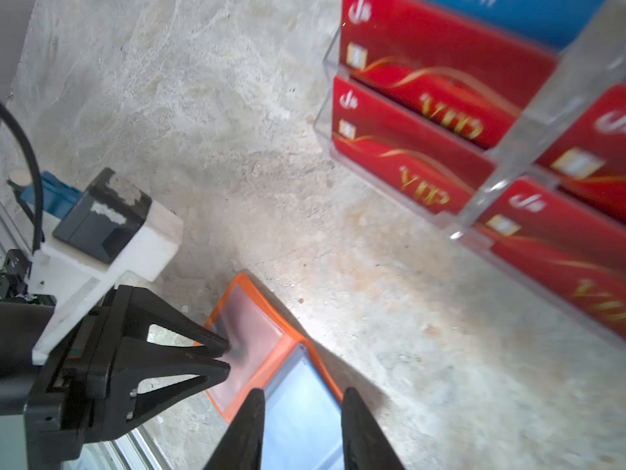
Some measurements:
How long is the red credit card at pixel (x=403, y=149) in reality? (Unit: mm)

84 mm

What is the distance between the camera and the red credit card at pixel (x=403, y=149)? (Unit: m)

0.135 m

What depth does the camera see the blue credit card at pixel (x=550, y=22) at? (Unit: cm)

8.5 cm

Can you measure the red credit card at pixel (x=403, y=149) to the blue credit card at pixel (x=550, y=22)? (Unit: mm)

60 mm

